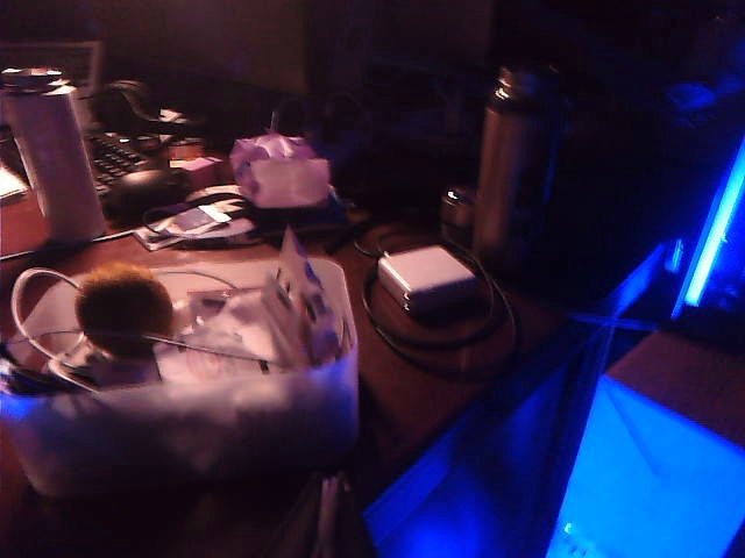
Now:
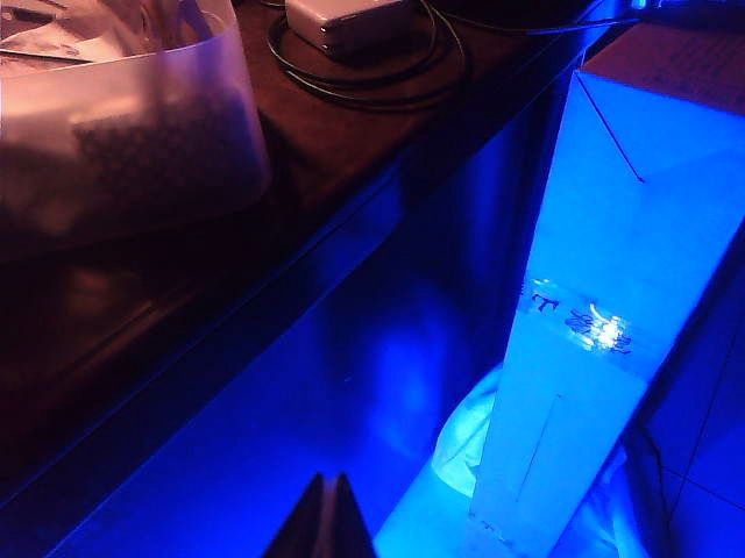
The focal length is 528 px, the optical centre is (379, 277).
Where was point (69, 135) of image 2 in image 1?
[230, 412]
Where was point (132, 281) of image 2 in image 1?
[248, 520]
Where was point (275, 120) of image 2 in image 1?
[362, 373]
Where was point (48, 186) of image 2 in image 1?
[207, 441]
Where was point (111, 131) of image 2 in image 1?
[259, 412]
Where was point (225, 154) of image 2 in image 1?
[331, 427]
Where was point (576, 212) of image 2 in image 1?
[603, 482]
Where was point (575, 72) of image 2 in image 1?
[602, 378]
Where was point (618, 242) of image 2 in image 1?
[638, 516]
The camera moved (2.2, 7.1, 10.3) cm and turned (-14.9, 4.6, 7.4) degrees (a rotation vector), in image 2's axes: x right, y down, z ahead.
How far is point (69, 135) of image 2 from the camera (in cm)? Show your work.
Same point in image 1: (230, 412)
Lens distortion: small
Without the rotation = (230, 412) rotated by (14.9, -4.6, -7.4) degrees = (199, 294)
Shift in y = 294 − 135 = 159 px
Pixels from centre = 294 − 277 = 17 px
Depth = (focal length × move down − pixels from centre × move ahead) / shift = (528 × 7.1 − 17 × 10.3) / 159 = (3748.8 − 175.1) / 159 = 3573.7 / 159 = 22.5 cm
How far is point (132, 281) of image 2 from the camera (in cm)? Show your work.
Same point in image 1: (248, 520)
Lens distortion: small
Without the rotation = (248, 520) rotated by (14.9, -4.6, -7.4) degrees = (237, 388)
Shift in y = 388 − 281 = 107 px
Pixels from centre = 388 − 277 = 111 px
Depth = (focal length × move down − pixels from centre × move ahead) / shift = (528 × 7.1 − 111 × 10.3) / 107 = (3748.8 − 1143.3) / 107 = 2605.5 / 107 = 24.4 cm
